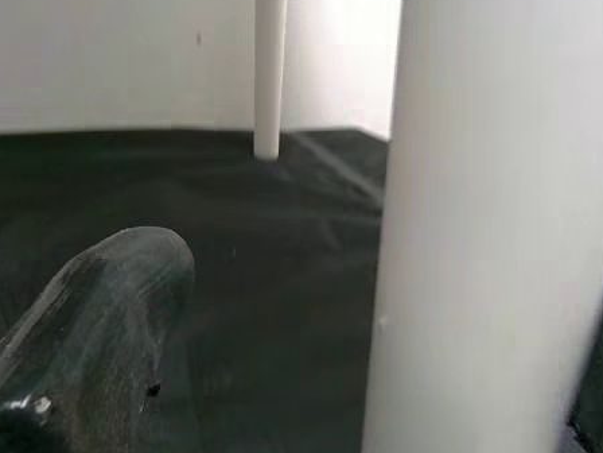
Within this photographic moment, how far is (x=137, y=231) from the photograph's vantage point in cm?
9.1

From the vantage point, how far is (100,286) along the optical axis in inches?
2.78

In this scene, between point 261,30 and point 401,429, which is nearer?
point 401,429

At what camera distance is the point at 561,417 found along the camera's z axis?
0.079m

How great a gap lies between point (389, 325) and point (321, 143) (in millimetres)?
515

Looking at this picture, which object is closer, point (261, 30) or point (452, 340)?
point (452, 340)

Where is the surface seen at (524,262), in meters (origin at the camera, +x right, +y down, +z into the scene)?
(0.028, 0.004, 0.069)

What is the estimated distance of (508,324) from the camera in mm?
72

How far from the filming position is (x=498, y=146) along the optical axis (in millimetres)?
65

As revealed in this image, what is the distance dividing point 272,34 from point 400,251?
0.486m

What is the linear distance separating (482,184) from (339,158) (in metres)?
0.512

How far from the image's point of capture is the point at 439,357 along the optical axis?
0.247 ft

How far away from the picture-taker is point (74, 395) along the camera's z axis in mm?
60

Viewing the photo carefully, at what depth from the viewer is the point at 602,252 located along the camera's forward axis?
2.78 inches

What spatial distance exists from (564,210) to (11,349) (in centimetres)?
6.9

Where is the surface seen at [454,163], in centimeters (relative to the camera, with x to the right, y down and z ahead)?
(1.9, -0.8, 6.6)

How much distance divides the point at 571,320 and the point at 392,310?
0.077 ft

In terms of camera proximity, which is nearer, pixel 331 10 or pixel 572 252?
pixel 572 252

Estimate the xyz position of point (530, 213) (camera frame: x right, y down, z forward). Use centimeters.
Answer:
(2.9, -0.2, 6.8)

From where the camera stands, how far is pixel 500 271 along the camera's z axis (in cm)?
6.9
